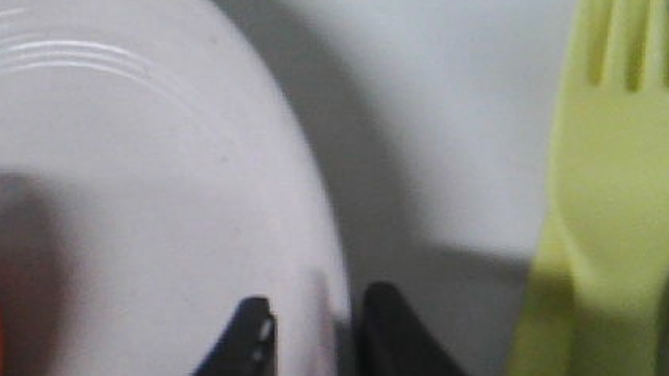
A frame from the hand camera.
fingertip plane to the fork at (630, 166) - 1.5 centimetres
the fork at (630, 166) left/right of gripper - right
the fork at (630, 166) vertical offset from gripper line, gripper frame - 2.4 centimetres up
